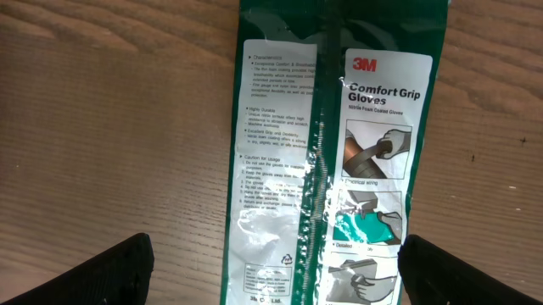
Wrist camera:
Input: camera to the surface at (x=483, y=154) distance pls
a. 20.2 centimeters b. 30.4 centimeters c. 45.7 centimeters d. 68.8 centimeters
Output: a
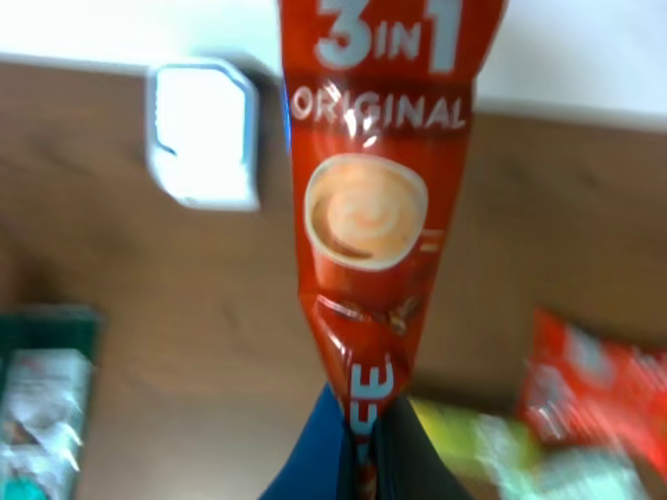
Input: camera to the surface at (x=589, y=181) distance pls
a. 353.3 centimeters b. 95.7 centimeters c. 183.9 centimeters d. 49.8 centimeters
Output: d
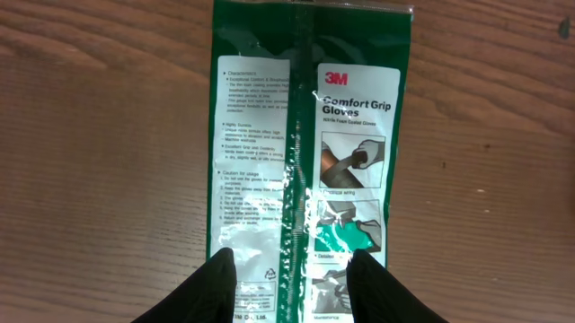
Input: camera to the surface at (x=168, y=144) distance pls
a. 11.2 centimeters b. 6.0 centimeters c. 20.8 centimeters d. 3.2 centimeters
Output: c
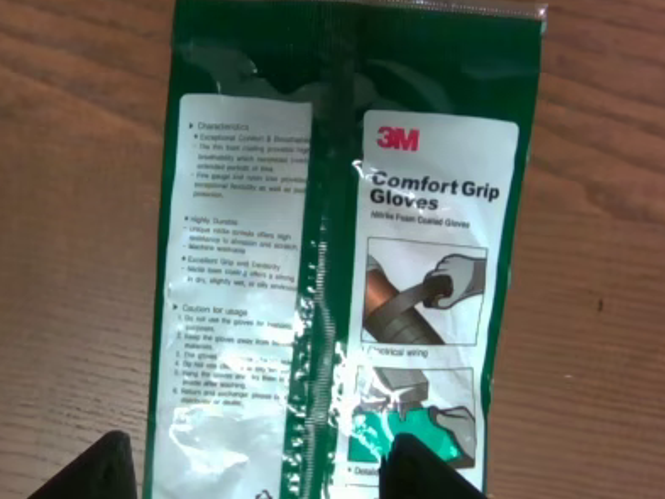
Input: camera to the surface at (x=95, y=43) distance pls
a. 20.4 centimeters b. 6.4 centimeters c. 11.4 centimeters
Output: a
